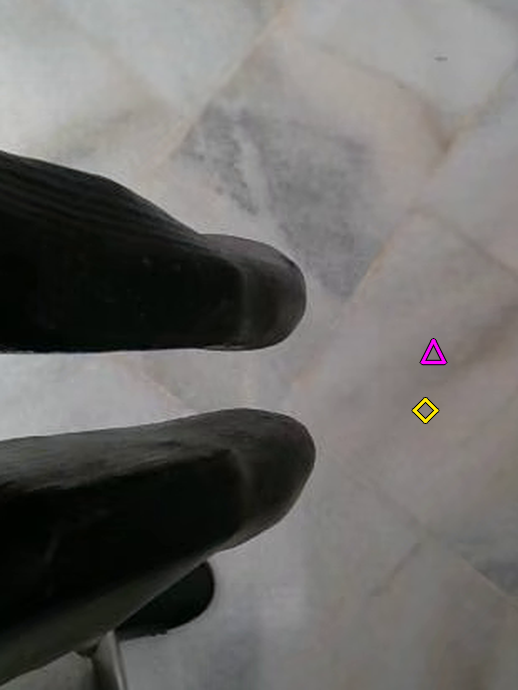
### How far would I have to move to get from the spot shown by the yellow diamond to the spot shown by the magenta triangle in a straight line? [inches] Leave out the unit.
2.3

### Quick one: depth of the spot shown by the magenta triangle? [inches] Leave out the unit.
25.4

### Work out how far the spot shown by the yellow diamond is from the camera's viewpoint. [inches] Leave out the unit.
25.0

